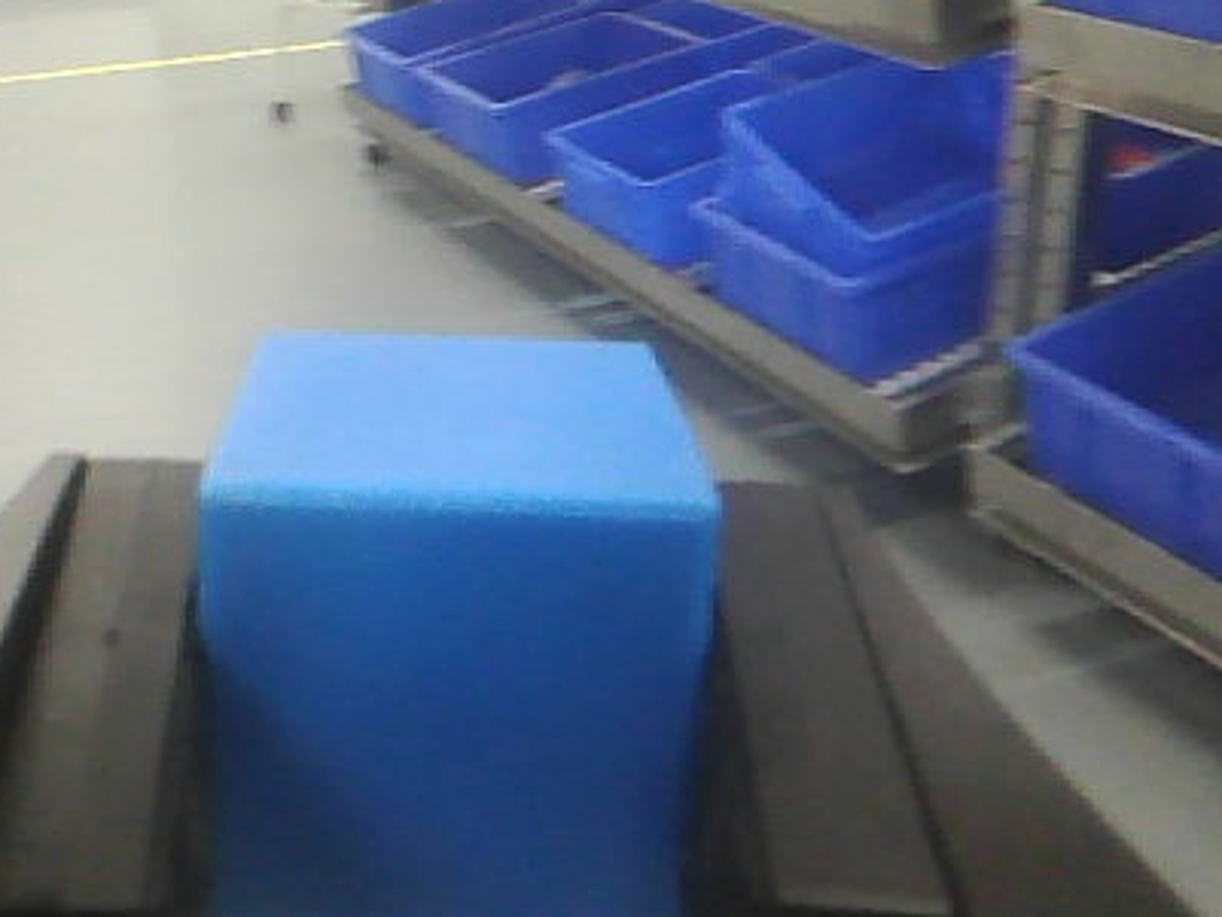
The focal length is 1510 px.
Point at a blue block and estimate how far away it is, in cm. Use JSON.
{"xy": [458, 534], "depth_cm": 9.4}
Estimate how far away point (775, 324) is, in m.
2.033
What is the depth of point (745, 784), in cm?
8.3
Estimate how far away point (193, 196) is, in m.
3.281
